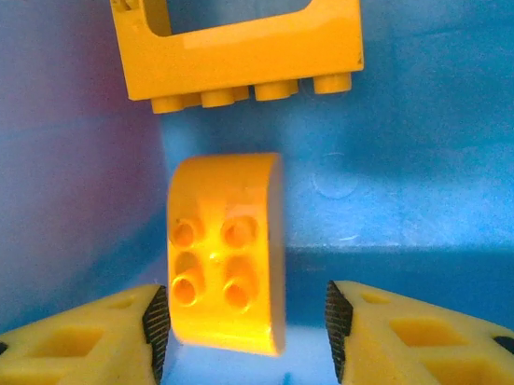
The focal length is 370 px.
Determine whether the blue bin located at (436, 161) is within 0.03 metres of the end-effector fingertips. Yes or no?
no
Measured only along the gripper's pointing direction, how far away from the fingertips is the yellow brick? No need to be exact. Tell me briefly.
0.02 metres more.
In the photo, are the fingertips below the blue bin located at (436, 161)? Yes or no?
Yes.
